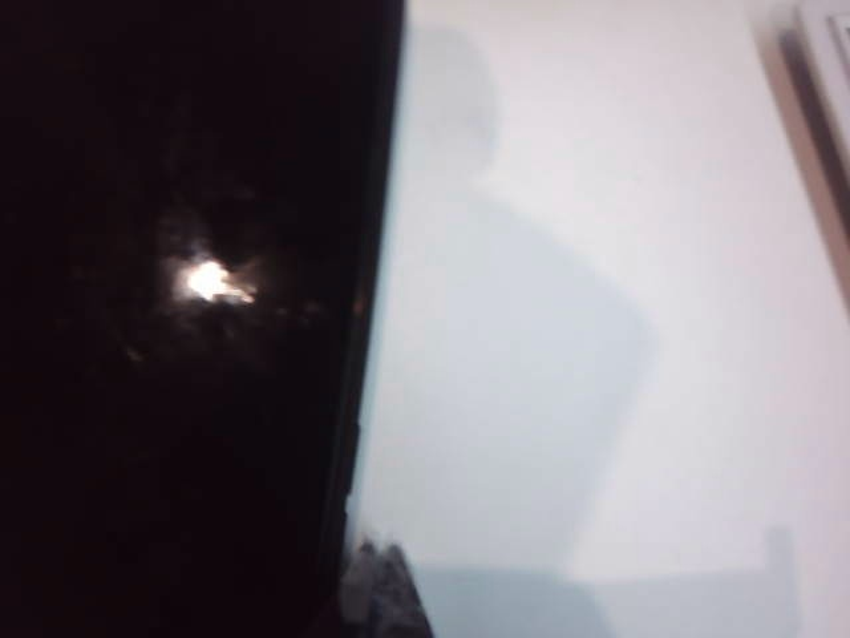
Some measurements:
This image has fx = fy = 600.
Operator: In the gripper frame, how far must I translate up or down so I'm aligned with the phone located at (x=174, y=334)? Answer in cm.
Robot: 2.5 centimetres up relative to the gripper axis.
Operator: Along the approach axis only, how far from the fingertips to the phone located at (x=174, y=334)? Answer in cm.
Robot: Something like 2.4 centimetres.
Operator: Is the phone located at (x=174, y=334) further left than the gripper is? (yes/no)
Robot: Yes.
